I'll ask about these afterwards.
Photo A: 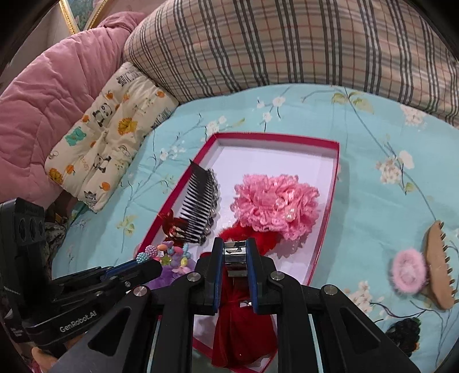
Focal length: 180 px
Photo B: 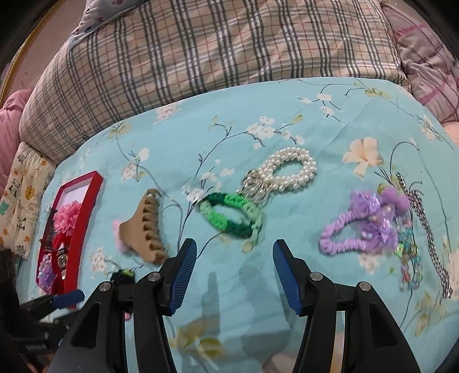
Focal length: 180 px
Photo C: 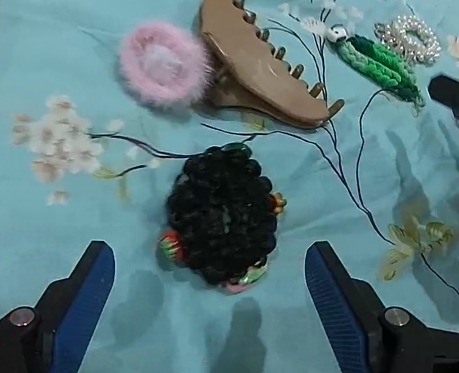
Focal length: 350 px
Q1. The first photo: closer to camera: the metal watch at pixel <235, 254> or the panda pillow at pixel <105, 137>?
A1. The metal watch.

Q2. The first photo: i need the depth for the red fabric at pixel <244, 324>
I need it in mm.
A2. 136 millimeters.

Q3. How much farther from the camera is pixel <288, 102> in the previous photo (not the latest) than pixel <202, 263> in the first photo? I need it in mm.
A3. 154 millimeters.

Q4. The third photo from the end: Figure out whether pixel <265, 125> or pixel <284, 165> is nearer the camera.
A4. Pixel <284, 165>.

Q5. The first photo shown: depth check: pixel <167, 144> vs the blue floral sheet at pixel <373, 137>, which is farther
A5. Pixel <167, 144>.

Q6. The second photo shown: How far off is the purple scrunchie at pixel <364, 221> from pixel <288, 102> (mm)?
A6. 215 millimeters.

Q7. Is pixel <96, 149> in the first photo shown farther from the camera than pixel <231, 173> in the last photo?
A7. Yep.

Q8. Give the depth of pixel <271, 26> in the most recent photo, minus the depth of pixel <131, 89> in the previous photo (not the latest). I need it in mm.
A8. -78 millimeters.

